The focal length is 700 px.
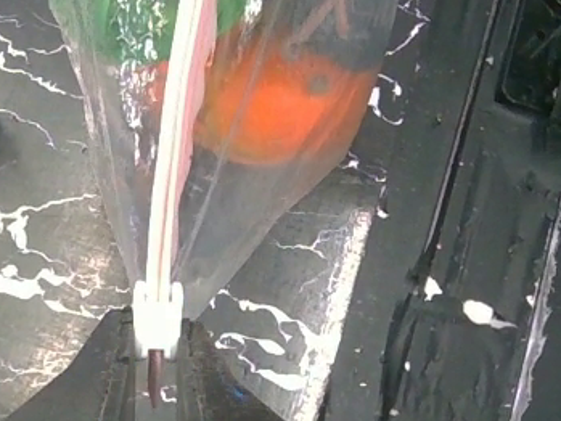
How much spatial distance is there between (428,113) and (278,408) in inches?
7.91

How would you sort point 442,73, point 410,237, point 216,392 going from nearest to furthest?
point 216,392 → point 410,237 → point 442,73

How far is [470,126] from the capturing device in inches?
17.64

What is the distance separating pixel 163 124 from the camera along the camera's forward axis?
0.444 feet

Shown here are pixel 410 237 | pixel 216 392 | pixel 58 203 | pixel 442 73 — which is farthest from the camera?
pixel 442 73

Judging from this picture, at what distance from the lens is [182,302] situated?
13.7 centimetres

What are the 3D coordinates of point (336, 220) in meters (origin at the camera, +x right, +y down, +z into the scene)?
(0.030, 0.007, 0.412)

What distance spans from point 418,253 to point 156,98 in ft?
0.986

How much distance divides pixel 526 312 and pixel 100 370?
352 mm

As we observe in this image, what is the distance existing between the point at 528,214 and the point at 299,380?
169 millimetres

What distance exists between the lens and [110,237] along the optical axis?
0.384m

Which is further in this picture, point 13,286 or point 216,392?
point 13,286

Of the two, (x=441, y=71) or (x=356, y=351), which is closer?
(x=356, y=351)

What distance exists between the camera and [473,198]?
1.422ft

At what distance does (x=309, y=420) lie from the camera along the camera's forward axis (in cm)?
37.6

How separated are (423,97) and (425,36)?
0.042 metres

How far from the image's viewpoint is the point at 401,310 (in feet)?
1.331

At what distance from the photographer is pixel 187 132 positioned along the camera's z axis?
13.6cm

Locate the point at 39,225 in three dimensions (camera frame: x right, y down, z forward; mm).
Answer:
(-137, 9, 380)

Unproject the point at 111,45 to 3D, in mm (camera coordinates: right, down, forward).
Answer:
(-37, -35, 148)

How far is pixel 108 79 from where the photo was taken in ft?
0.490

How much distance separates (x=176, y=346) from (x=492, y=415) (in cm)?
31.1
